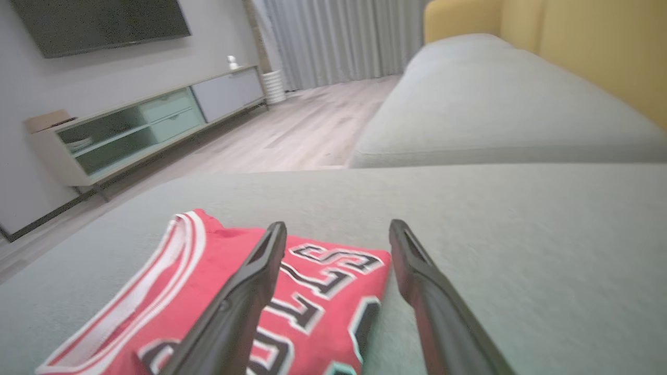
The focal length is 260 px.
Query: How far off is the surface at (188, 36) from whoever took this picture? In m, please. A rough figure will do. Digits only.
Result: 2.37
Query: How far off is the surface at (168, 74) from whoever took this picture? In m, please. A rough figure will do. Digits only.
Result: 2.21
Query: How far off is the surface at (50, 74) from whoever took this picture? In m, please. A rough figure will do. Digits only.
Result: 1.52
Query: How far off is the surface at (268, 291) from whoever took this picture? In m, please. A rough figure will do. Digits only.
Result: 0.09
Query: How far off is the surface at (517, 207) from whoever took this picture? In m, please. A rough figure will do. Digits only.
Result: 0.24
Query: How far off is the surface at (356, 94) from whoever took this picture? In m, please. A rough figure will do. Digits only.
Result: 2.74
